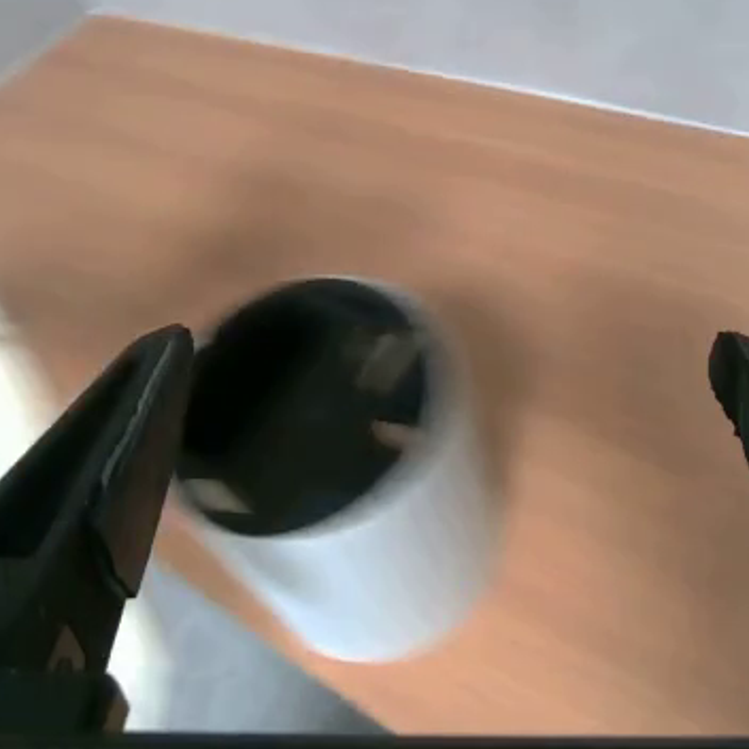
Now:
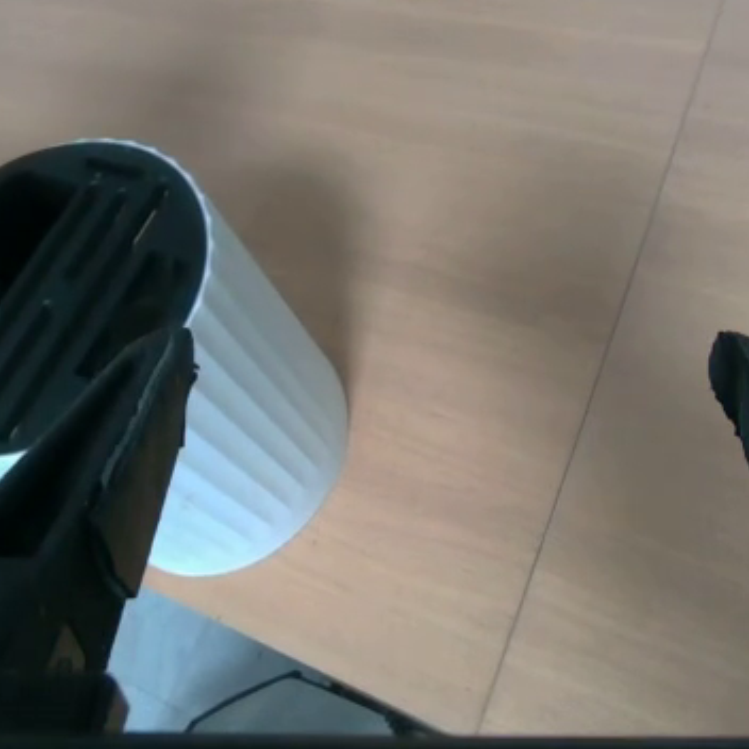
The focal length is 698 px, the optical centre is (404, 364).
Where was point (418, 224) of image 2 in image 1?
[567, 360]
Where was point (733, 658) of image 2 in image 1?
out of view
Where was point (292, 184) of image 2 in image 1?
[451, 308]
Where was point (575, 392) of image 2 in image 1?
[713, 543]
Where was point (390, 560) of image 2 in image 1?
[522, 680]
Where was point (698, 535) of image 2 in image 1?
out of view
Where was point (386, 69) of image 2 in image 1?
[544, 213]
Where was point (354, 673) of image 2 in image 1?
out of view
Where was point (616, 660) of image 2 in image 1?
out of view
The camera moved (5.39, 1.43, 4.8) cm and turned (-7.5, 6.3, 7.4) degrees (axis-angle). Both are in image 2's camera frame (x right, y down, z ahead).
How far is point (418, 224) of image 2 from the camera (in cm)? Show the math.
In image 1: (567, 360)
Lens distortion: small
Corrected for the turn = (567, 360) rotated by (7.5, -6.3, -7.4) degrees = (482, 253)
Shift in x = 482 - 418 = 64 px
Pixels from centre = 482 - 404 = 78 px
Depth = (focal length * move right - pixels from centre * move ahead) / shift = (698 * 5.39 - 78 * 4.8) / 64 = (3762.22 - 374.4) / 64 = 3387.82 / 64 = 52.9 cm
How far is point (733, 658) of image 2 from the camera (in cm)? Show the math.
In image 1: out of view, so can't triangulate
Depth ~ 35.5 cm
